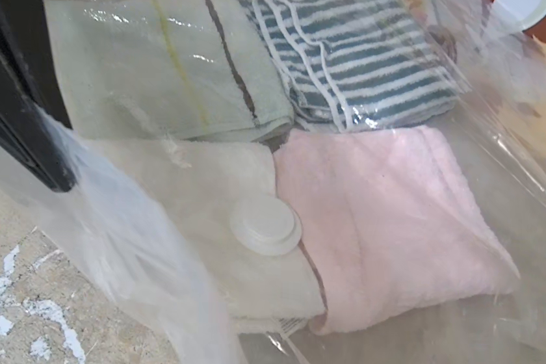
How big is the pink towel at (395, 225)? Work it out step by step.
Actual size ≈ 15.1 cm
Edges: (372, 131), (416, 307)
Size in the image = √((416 - 372)² + (307 - 131)²) = 181 px
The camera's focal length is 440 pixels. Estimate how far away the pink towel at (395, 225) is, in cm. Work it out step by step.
Distance from the camera = focal length × actual size / size in the image = 440 × 15.1 / 181 = 36.7 cm
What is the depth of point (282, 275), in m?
0.316
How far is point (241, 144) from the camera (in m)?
0.362
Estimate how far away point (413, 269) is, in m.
0.347
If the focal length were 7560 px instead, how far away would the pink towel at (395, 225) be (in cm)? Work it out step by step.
Distance from the camera = focal length × actual size / size in the image = 7560 × 15.1 / 181 = 630.7 cm
